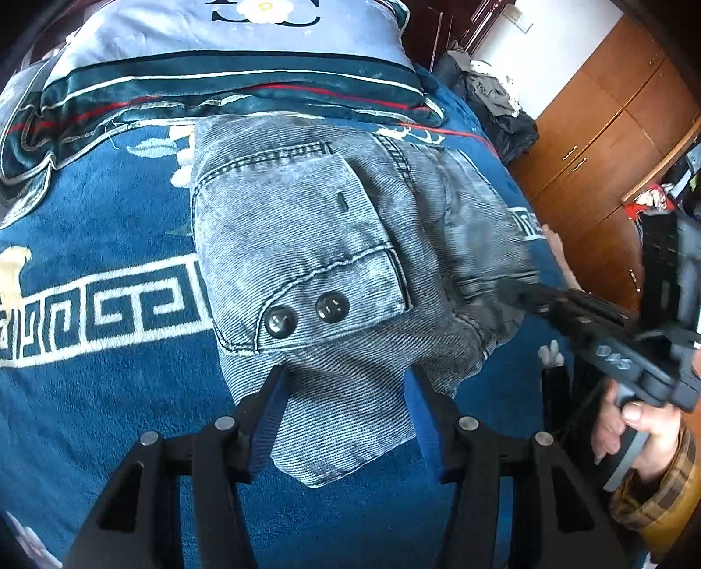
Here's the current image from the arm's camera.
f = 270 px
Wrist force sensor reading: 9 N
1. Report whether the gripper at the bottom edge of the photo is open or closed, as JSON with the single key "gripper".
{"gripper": "open"}
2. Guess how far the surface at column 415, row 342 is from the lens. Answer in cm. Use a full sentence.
The surface at column 415, row 342 appears at a camera distance of 12.6 cm.
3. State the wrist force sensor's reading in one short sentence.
The wrist force sensor reads 9 N.
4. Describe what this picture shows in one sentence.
A folded grey denim garment lies on a bed with a blue patterned cover, with black gripper jaws in the foreground and a hand holding another black device on the right.
